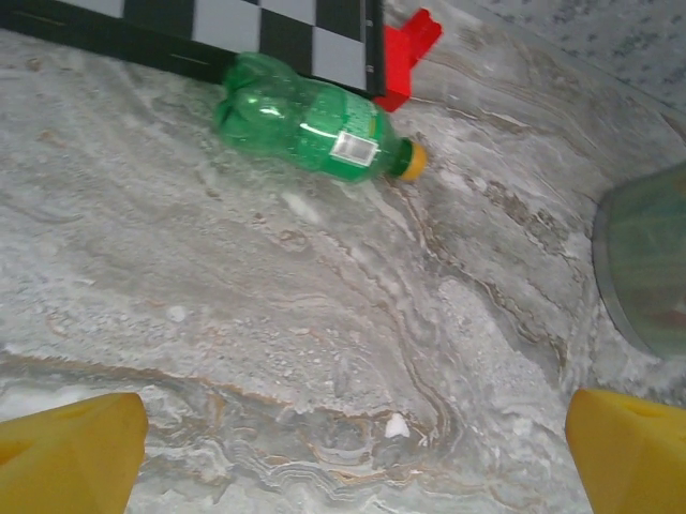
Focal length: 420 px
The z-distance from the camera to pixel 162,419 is 247 millimetres.
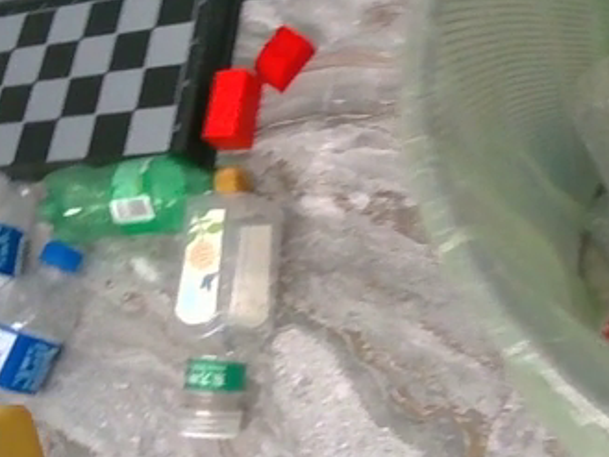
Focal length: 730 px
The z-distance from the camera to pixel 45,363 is 585 millimetres.
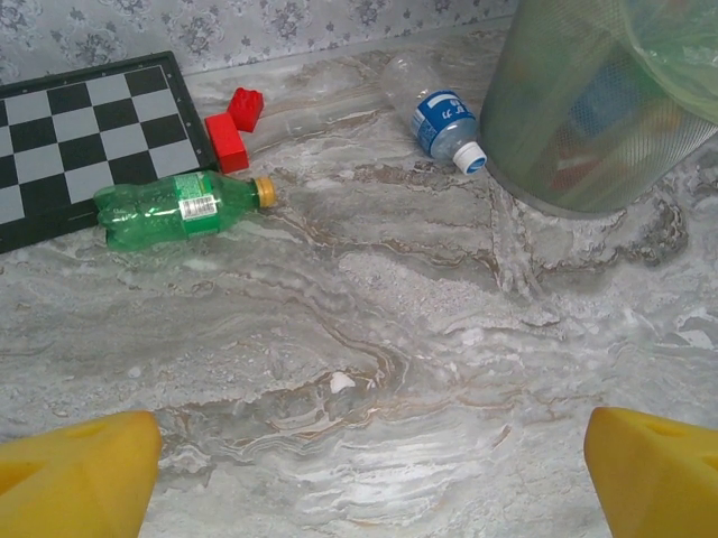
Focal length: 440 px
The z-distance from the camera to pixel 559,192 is 465 millimetres.
